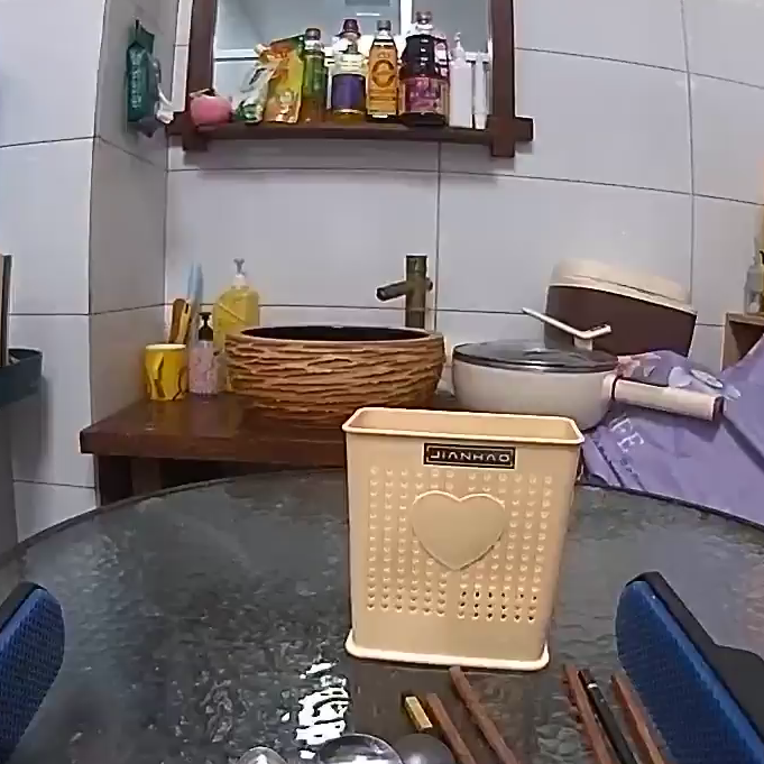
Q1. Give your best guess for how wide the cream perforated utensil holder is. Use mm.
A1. I'd say 129 millimetres.

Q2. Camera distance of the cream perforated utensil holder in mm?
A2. Looks like 396 millimetres.

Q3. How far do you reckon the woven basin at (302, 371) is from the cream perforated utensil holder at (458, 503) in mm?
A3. Roughly 677 millimetres.

